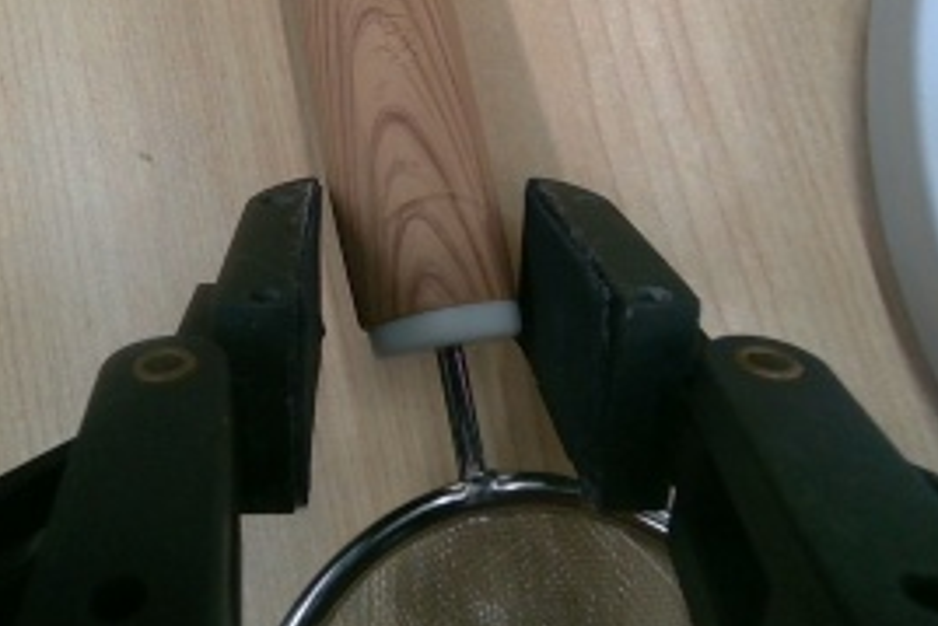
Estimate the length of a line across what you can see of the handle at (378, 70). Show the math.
Real size ≈ 2.3 cm
Opposite edges: (311, 84), (462, 53)
Apparent size = sqrt((462 - 311)^2 + (84 - 53)^2) = 154 px
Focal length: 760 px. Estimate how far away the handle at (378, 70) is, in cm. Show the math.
Depth = focal length * real size / apparent size = 760 * 2.3 / 154 = 11.4 cm
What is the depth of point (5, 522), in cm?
6.3
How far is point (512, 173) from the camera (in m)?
0.12
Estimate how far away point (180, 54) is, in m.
0.13
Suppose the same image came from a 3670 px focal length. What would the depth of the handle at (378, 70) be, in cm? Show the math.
Depth = focal length * real size / apparent size = 3670 * 2.3 / 154 = 54.8 cm
